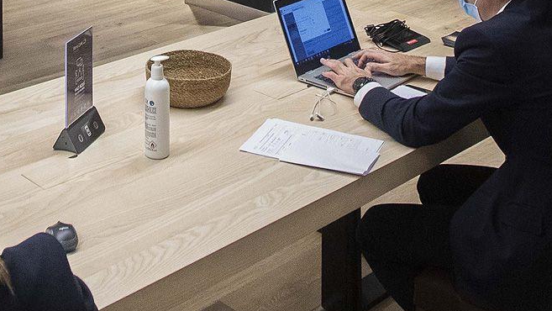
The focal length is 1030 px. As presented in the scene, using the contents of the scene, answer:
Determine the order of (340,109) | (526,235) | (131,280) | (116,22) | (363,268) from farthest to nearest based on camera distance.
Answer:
(116,22)
(363,268)
(340,109)
(526,235)
(131,280)

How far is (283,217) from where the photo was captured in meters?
2.32

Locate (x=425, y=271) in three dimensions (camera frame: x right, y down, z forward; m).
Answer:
(0.38, 0.29, 2.66)

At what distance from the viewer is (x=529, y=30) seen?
245 centimetres

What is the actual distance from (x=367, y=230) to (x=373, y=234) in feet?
0.09

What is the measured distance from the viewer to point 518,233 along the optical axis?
2457mm

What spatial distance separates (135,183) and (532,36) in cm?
99

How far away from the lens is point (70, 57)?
250cm

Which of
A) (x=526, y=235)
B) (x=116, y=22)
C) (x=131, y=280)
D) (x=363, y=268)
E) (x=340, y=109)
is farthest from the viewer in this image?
(x=116, y=22)

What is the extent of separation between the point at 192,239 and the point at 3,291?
730 mm

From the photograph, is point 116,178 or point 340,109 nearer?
point 116,178

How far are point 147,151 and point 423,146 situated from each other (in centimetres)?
72

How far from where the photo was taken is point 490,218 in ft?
8.22

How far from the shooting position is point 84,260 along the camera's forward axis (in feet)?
6.94

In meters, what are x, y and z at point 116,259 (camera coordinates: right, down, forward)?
(-0.33, 0.22, 2.13)

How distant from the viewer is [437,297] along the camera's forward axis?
2.61 m

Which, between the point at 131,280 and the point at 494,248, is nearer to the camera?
the point at 131,280

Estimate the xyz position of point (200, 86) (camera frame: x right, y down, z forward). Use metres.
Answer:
(-0.21, -0.19, 2.83)

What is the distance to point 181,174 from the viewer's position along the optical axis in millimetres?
2501

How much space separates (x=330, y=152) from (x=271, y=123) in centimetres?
23

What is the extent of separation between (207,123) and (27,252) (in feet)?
4.07

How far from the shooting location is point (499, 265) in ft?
8.07

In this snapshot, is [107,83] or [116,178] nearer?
[116,178]
